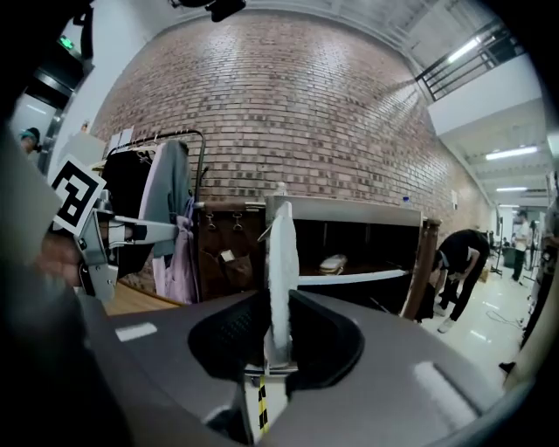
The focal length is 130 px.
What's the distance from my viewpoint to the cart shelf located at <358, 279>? 48.5 centimetres
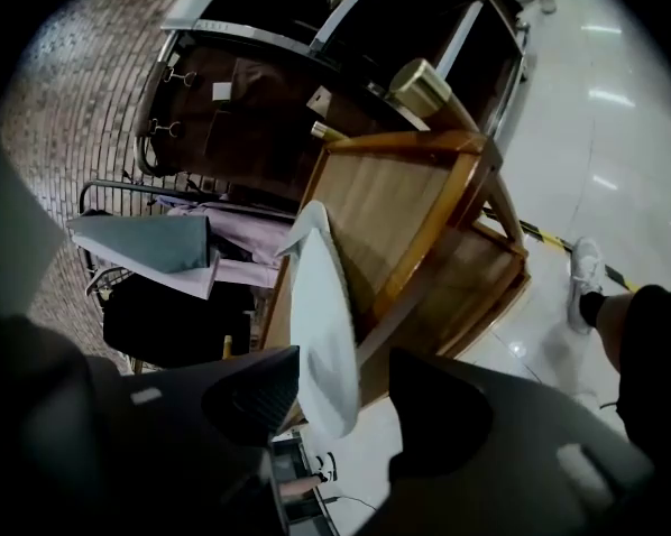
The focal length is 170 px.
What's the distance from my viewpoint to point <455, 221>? 6.5 centimetres
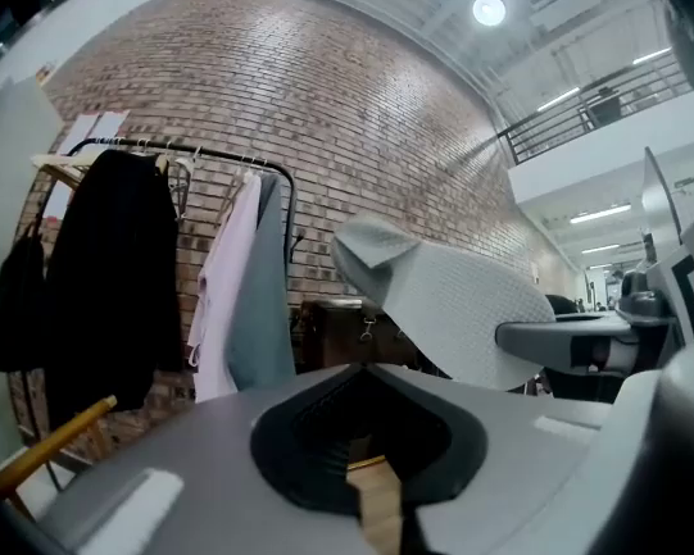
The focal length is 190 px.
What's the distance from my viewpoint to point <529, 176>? 192.6 centimetres
